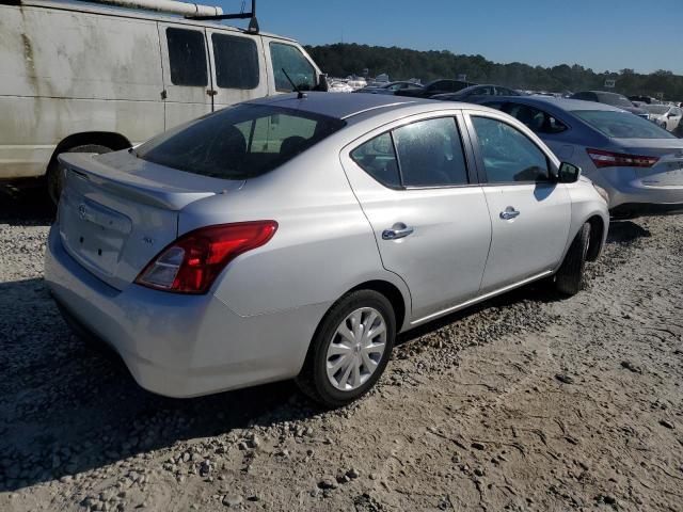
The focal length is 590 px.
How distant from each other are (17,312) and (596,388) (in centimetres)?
365

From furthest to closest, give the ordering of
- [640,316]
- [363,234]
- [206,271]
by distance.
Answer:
1. [640,316]
2. [363,234]
3. [206,271]

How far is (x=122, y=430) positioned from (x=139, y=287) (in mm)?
789

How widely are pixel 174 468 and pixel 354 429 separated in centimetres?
87

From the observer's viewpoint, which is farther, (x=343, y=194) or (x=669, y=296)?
(x=669, y=296)

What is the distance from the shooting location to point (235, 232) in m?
2.41

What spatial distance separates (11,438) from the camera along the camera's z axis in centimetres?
264

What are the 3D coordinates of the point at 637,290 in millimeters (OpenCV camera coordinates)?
(2642, 309, 5227)

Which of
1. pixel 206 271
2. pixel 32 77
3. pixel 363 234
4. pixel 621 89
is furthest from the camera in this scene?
pixel 621 89

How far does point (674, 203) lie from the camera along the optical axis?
21.9ft

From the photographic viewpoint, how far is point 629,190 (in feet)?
21.3

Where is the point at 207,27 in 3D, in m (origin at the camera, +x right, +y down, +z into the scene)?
(-1.53, -2.61, 6.69)

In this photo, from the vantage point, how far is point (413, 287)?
3.17 m

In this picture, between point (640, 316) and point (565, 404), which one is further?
point (640, 316)

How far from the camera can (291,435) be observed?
2.80 meters

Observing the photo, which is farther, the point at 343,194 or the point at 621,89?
the point at 621,89

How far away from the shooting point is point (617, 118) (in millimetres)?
7277

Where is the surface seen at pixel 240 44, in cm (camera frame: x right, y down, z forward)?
(-121, -254, 702)

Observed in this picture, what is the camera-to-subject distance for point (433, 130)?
3.47 meters

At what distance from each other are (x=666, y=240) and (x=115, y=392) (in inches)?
263

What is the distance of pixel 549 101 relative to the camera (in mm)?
7461

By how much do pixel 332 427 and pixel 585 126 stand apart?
5482 mm

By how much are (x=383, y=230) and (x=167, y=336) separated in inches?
46.0
